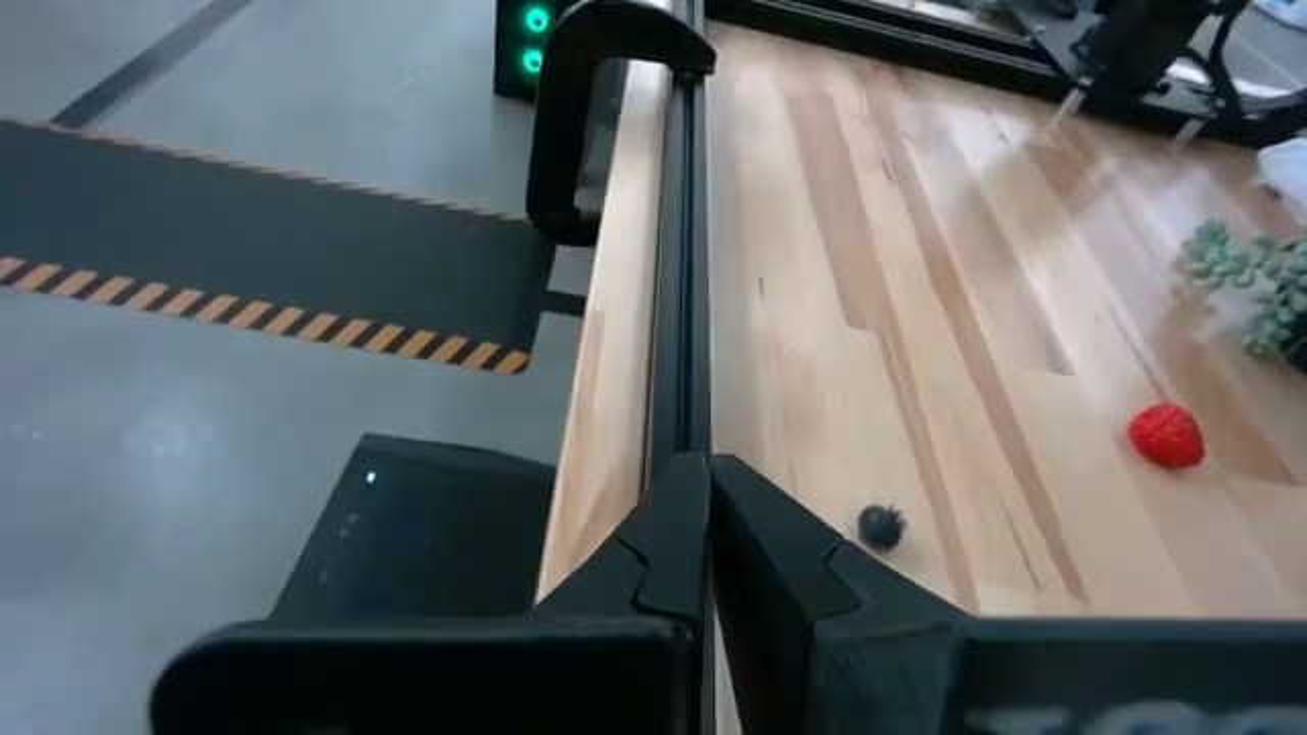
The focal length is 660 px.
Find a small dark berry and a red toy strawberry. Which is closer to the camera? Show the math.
Small dark berry: at (883, 523), depth ≈ 22.0 cm
Red toy strawberry: at (1165, 427), depth ≈ 27.2 cm
Depths: 22.0 < 27.2
Answer: small dark berry
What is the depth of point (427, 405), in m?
1.263
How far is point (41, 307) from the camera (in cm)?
124.1
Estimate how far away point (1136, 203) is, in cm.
45.2
